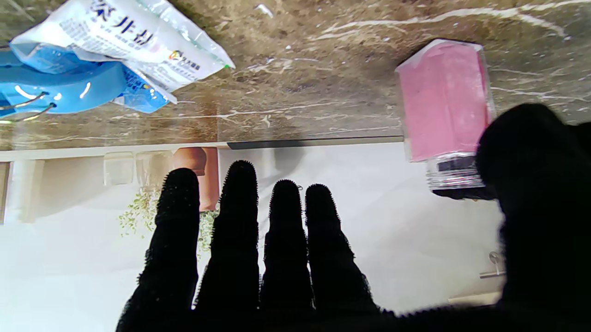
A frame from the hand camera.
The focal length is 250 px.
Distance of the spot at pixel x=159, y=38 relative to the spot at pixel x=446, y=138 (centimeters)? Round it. I get 24 centimeters.
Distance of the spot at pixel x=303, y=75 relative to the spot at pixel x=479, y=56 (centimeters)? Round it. I get 17 centimeters.
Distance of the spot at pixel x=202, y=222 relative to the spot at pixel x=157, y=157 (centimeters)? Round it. I get 19 centimeters.
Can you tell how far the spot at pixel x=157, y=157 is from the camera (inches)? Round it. Around 24 inches.
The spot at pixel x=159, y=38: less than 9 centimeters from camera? No.
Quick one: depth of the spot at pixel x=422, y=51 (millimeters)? The depth is 235 millimeters.
